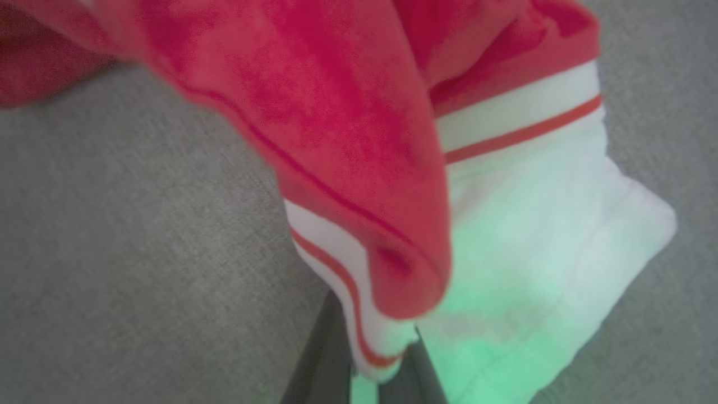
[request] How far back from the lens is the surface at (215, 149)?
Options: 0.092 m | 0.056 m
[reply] 0.092 m
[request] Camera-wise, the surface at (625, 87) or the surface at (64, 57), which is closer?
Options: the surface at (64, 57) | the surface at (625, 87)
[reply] the surface at (64, 57)
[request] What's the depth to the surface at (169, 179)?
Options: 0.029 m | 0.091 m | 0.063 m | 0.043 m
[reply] 0.091 m
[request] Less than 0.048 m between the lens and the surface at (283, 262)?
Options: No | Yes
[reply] No
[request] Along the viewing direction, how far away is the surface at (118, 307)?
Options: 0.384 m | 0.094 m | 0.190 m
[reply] 0.094 m
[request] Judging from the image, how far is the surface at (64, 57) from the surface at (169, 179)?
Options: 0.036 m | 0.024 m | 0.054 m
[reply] 0.054 m
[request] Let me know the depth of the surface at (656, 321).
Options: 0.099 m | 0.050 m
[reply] 0.099 m
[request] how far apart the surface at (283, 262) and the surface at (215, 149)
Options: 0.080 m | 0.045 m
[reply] 0.045 m
